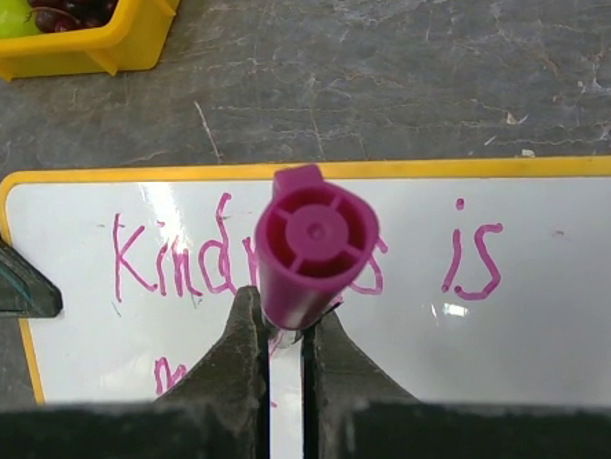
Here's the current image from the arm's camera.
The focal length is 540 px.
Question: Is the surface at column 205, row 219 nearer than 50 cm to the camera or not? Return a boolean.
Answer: True

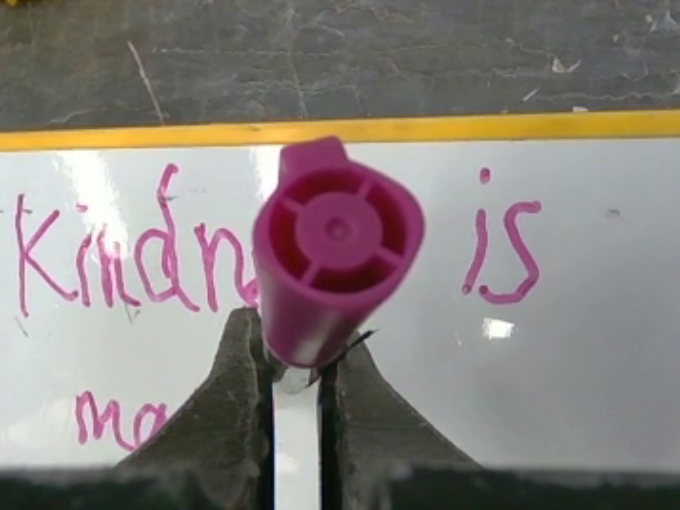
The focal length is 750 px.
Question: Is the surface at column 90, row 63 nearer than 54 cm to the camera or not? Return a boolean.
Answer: True

